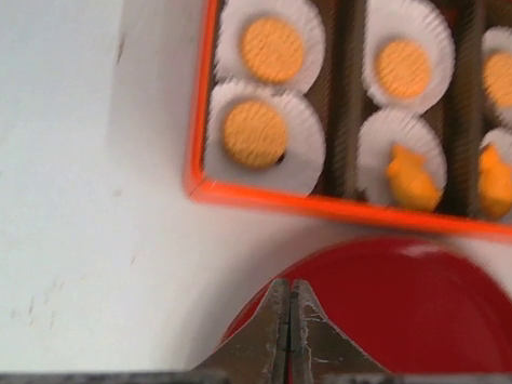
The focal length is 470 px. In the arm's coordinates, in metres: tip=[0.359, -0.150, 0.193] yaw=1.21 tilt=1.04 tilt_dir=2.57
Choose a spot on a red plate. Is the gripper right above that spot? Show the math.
Red plate: pixel (409, 298)
Where the gripper would land: (204, 291)
Error right in the image ≈ 0.163 m
Error up in the image ≈ -0.006 m
Image right, in the arm's axes = (cos(yaw), sin(yaw)) = (cos(1.21), sin(1.21)) = (0.353, 0.936)
Image up, in the arm's axes = (-sin(yaw), cos(yaw)) = (-0.936, 0.353)
Move = error right * image right + error up * image up = 0.163 * (0.353, 0.936) + (-0.006) * (-0.936, 0.353) = (0.063, 0.150) m
New position = tip + move = (0.359, -0.150) + (0.063, 0.150) = (0.422, 0.000) m
Length of the move = sqrt(0.063^2 + 0.150^2) = 0.163 m
Lined up (within 0.02 m)? 0.163 >= 0.02, so no
